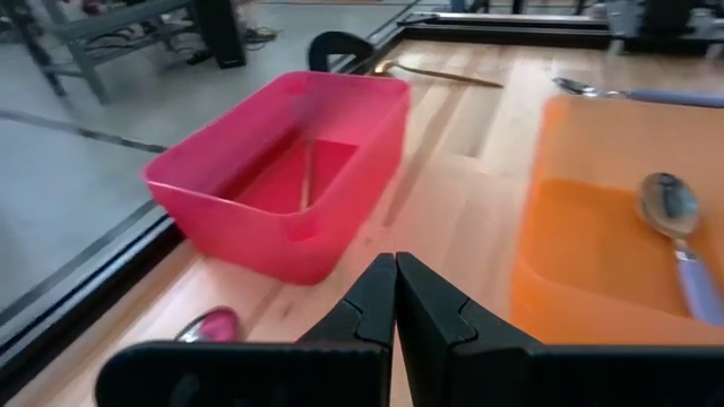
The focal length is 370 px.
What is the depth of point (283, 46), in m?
3.570
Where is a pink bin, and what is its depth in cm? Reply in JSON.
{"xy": [267, 185], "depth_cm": 31.2}
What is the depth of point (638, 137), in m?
0.256
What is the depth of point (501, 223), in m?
0.263
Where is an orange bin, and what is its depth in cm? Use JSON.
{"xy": [594, 164], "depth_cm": 27.8}
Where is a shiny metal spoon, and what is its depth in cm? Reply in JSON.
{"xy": [668, 202], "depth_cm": 24.5}
